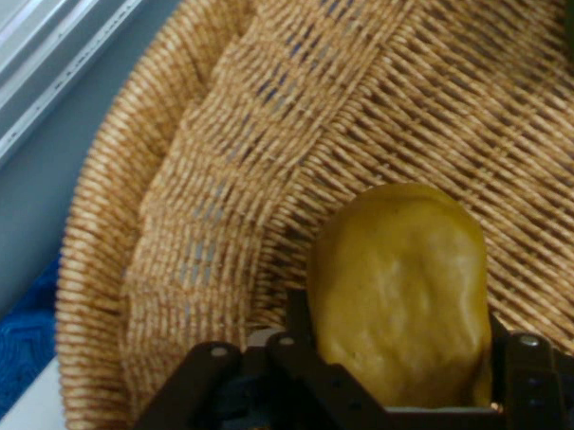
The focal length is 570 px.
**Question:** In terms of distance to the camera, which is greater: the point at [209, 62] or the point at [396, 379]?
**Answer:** point at [209, 62]

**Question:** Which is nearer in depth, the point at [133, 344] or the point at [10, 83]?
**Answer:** point at [133, 344]

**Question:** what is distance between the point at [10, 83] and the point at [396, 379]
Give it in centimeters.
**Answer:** 29.4

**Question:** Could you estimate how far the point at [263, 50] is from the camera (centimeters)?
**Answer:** 20.0

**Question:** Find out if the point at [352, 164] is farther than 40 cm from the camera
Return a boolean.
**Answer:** False

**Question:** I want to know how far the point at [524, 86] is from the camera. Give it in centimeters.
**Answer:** 22.3

